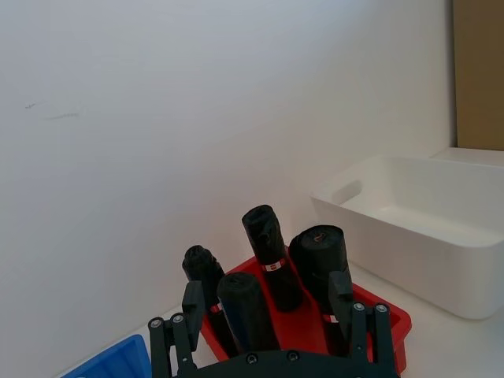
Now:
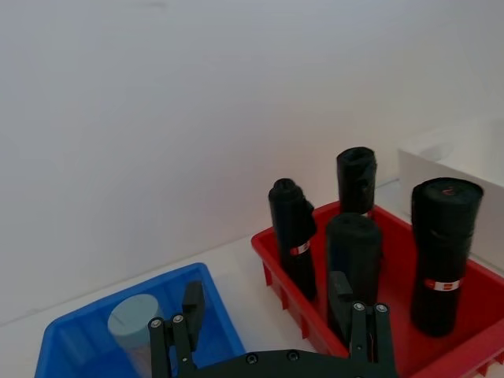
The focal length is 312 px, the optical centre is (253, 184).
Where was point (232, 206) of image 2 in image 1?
[172, 272]
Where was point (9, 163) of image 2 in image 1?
out of view
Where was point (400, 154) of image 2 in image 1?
[313, 201]
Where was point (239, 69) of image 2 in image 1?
[156, 152]
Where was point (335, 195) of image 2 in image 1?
hidden
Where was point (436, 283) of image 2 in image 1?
[331, 317]
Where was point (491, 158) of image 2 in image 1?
[396, 189]
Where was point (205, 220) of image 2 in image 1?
[147, 290]
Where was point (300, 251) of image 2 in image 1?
[220, 308]
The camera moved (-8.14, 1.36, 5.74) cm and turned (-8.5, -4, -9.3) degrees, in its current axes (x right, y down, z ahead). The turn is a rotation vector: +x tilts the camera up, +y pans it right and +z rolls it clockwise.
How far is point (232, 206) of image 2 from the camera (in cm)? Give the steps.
Same point in image 1: (172, 272)
Lens distortion: small
Without the rotation = (172, 272) rotated by (8.5, 4, 9.3) degrees = (188, 211)
Shift in x = 188 - 232 = -44 px
Pixels from centre = 188 - 253 = -65 px
Depth = (focal length * move right - pixels from centre * move ahead) / shift = (312 * (-8.14) - (-65) * 5.74) / (-44) = (-2539.68 - (-373.1)) / (-44) = -2166.58 / (-44) = 49.2 cm
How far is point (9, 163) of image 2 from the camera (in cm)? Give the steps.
Same point in image 1: out of view, so can't triangulate
Estimated depth ≈ 35.1 cm
